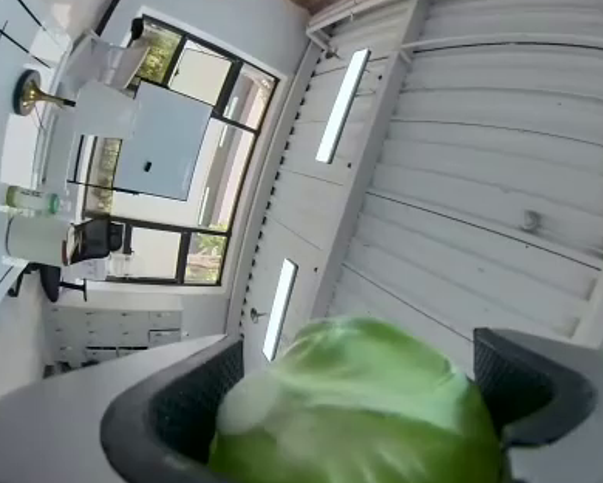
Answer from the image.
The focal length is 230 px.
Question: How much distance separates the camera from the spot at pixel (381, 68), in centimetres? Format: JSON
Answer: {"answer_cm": 201}

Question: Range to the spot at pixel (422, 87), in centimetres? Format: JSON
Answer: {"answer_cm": 161}

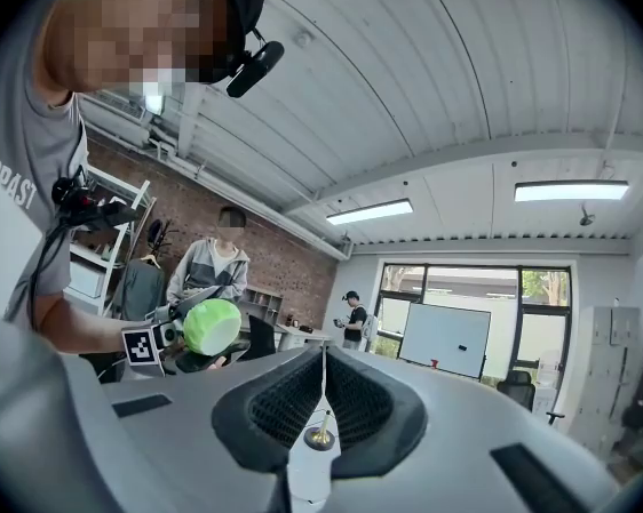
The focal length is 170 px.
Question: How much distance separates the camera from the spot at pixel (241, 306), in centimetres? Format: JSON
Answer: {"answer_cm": 266}

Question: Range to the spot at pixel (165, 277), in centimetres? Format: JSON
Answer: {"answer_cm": 196}

